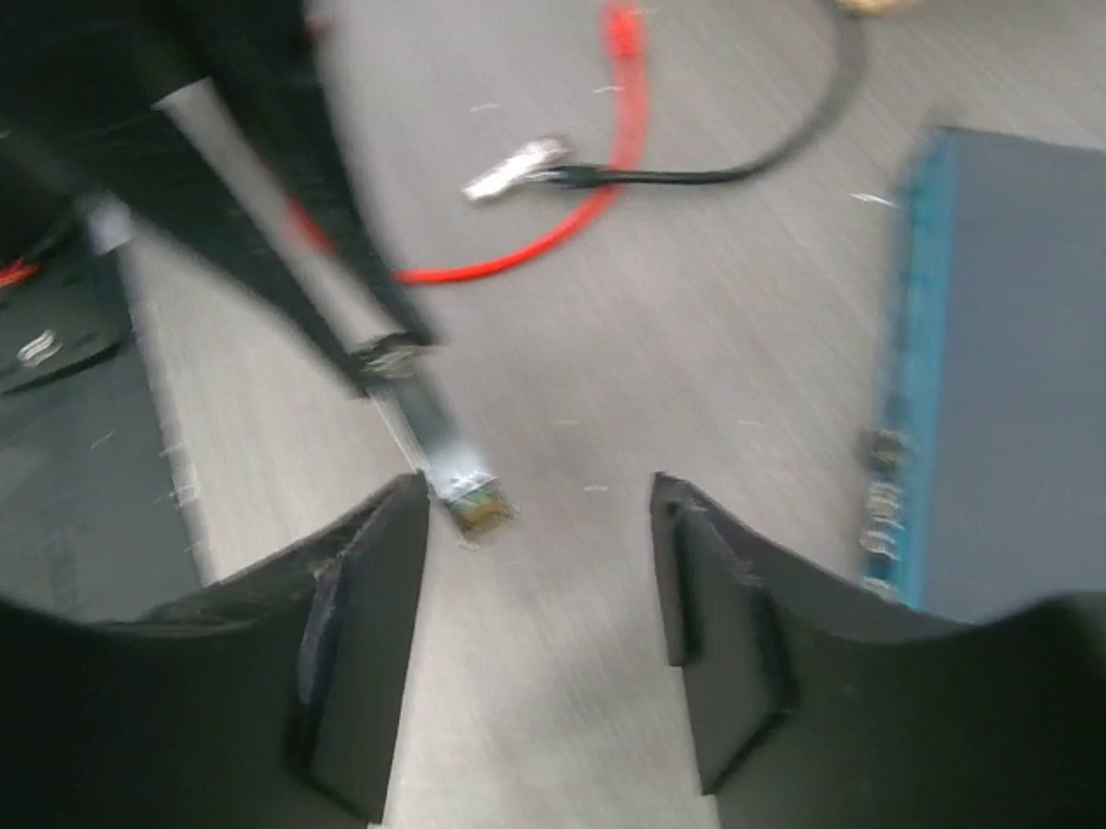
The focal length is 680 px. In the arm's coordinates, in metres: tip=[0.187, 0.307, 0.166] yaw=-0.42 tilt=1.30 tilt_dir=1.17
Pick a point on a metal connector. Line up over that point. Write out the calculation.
Metal connector: at (540, 154)
Where the gripper would land: (565, 604)
Offset right in the picture ≈ -0.013 m
Offset up in the picture ≈ 0.241 m
Picture right, in the arm's axes = (cos(yaw), sin(yaw)) = (cos(-0.42), sin(-0.42)) = (0.913, -0.408)
Picture up, in the arm's axes = (-sin(yaw), cos(yaw)) = (0.408, 0.913)
Move = offset right × picture right + offset up × picture up = -0.013 × (0.913, -0.408) + 0.241 × (0.408, 0.913) = (0.086, 0.225) m
New position = tip + move = (0.187, 0.307) + (0.086, 0.225) = (0.273, 0.532) m
Distance to move = √(0.086² + 0.225²) = 0.241 m
Lined up to begin with (within 0.02 m)? 0.241 ≥ 0.02, so no
